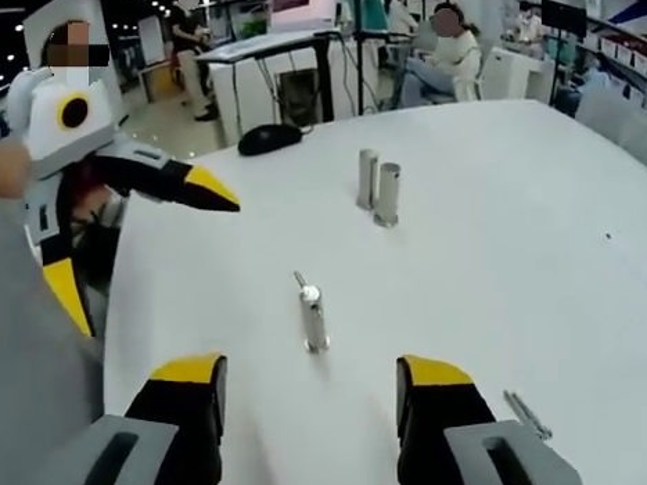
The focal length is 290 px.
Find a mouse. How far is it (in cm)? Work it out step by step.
Location: (263, 139)
Endpoints: (238, 147), (297, 128)
Size in pixels = √((297 - 238)² + (147 - 128)²) = 62 px
True size ≈ 10.2 cm
Depth = focal length · true size / size in pixels = 290 · 10.2 / 62 = 47.7 cm
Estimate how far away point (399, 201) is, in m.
0.328
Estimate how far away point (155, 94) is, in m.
4.571
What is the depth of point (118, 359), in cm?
20.2
